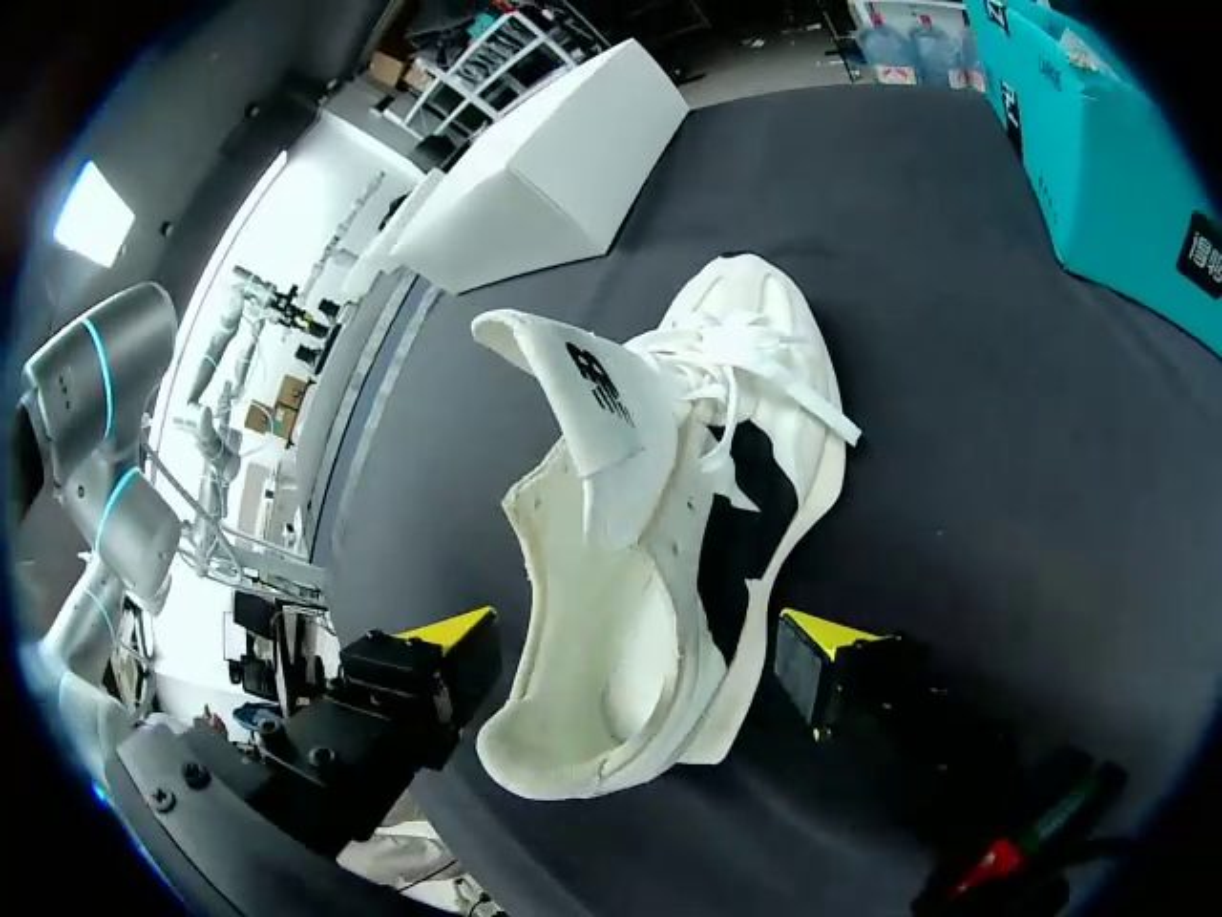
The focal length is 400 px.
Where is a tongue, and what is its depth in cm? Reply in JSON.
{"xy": [608, 402], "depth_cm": 9.5}
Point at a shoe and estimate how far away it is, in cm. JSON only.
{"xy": [608, 629], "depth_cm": 16.3}
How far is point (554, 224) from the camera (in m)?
0.325
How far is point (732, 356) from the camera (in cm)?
14.7
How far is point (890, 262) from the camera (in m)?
0.195
